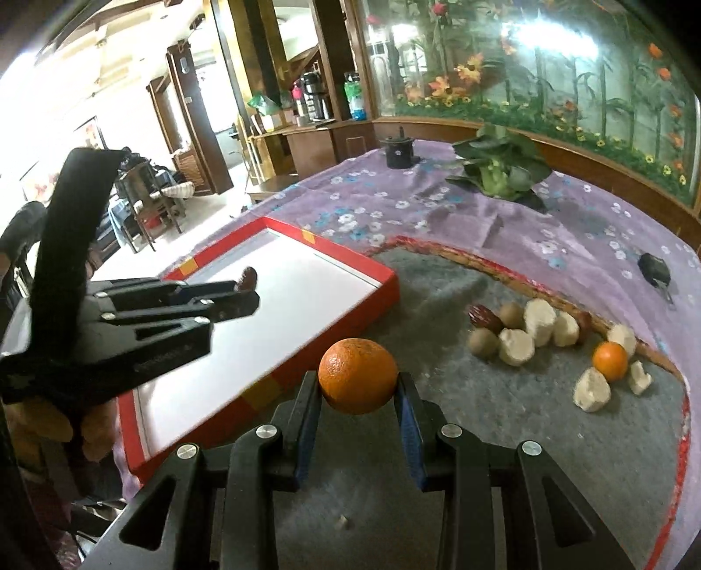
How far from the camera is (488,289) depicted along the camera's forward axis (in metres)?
0.220

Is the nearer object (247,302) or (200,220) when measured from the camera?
(247,302)

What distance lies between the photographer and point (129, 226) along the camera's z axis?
7.837 feet

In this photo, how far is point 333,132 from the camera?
1.269 metres

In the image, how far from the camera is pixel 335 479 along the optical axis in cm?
14.1

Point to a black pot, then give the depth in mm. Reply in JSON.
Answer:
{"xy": [399, 151], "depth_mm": 461}

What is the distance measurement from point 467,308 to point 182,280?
35.4 cm

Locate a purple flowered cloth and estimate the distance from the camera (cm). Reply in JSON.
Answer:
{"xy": [438, 206], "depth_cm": 34.9}

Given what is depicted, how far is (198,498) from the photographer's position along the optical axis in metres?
0.051

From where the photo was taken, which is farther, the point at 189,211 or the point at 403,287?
the point at 189,211

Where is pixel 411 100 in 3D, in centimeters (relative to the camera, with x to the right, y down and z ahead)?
(29.7, -108.7, 105.1)

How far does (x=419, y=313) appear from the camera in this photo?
217 millimetres

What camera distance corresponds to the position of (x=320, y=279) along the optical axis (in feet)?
0.876

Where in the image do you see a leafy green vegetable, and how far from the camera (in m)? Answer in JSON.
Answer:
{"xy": [500, 169], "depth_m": 0.305}

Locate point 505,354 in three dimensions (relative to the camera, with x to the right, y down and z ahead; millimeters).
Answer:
(109, 30, 169)

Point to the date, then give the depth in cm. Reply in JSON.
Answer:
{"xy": [248, 279], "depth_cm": 19.0}

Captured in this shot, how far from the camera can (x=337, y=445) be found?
0.512 feet

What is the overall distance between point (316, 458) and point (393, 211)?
1.048ft

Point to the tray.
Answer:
(386,281)

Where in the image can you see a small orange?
(610, 360)

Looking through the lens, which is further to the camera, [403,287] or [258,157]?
[258,157]

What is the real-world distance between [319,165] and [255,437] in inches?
67.92

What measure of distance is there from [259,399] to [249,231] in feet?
0.914
